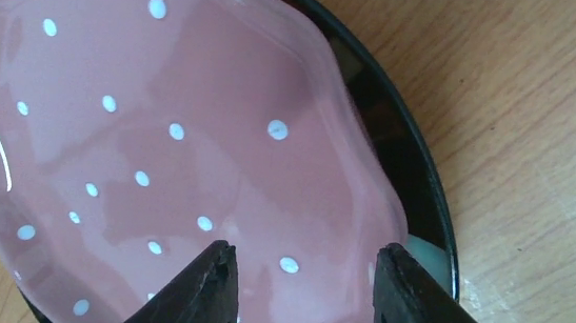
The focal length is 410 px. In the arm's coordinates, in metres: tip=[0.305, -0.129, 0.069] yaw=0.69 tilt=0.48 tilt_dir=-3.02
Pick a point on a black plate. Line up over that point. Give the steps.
Black plate: at (388, 125)
Where the gripper would land: (347, 206)
Error right in the image: about 0.010 m
Error up in the image: about 0.024 m
Image right, in the arm's axes = (cos(yaw), sin(yaw)) = (cos(0.69), sin(0.69)) = (0.771, 0.637)
Image up, in the arm's axes = (-sin(yaw), cos(yaw)) = (-0.637, 0.771)
Move = error right * image right + error up * image up = 0.010 * (0.771, 0.637) + 0.024 * (-0.637, 0.771) = (-0.008, 0.025) m
New position = tip + move = (0.305, -0.129) + (-0.008, 0.025) = (0.297, -0.104) m
Distance to move = sqrt((-0.008)^2 + 0.025^2) = 0.026 m
Already lined up (within 0.02 m)? 0.026 >= 0.02, so no
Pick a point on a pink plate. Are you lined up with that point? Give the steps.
Pink plate: at (155, 108)
Where the gripper would land: (347, 206)
Error right in the image: about -0.066 m
Error up in the image: about 0.025 m
Image right, in the arm's axes = (cos(yaw), sin(yaw)) = (cos(0.69), sin(0.69)) = (0.771, 0.637)
Image up, in the arm's axes = (-sin(yaw), cos(yaw)) = (-0.637, 0.771)
Move = error right * image right + error up * image up = -0.066 * (0.771, 0.637) + 0.025 * (-0.637, 0.771) = (-0.067, -0.023) m
New position = tip + move = (0.305, -0.129) + (-0.067, -0.023) = (0.238, -0.152) m
Distance to move = sqrt((-0.067)^2 + (-0.023)^2) = 0.071 m
Lined up (within 0.02 m)? 0.071 >= 0.02, so no
